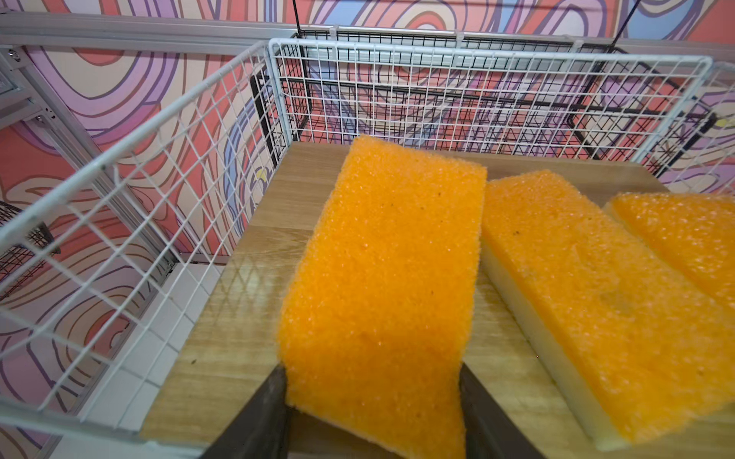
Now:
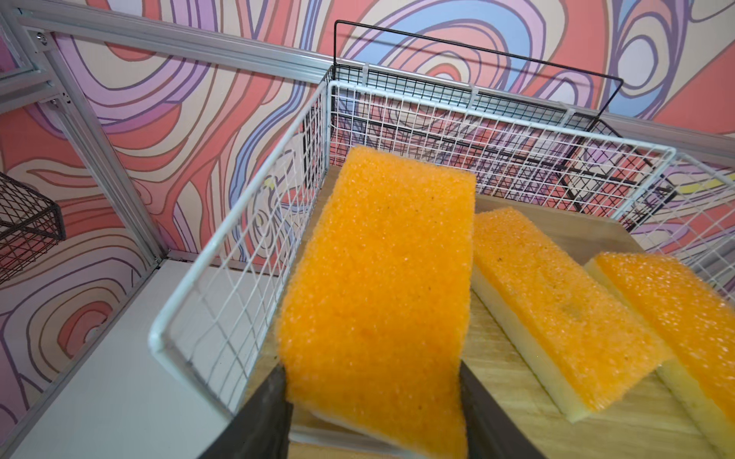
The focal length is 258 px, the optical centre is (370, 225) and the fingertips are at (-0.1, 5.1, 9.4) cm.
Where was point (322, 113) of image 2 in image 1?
[271, 79]
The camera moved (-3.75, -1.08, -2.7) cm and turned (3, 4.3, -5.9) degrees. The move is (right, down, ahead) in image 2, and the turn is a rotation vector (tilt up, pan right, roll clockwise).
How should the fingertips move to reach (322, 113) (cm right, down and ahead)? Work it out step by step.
Match in image 1: (271, 79)
Lens distortion: small
Corrected for the turn = (271, 79) rotated by (-3, -4.3, 5.9) degrees = (266, 82)
Shift in x = 266 − 322 = -56 px
Pixels from centre = 266 − 370 = -104 px
Depth = (focal length × move right − pixels from centre × move ahead) ÷ shift = (258 × (-3.75) − (-104) × (-2.7)) ÷ (-56) = (-967.5 − 280.8) ÷ (-56) = -1248.3 ÷ (-56) = 22.3 cm
Right of the camera ≈ -4.1 cm
Down from the camera ≈ -9.1 cm
Offset = (right, down, depth) − fingertips = (-4.1, -9.1, 22.3) − (-0.1, 5.1, 9.4) = (-4.0, -14.2, 12.9) cm
If I closed now, would that point be between the fingertips? no
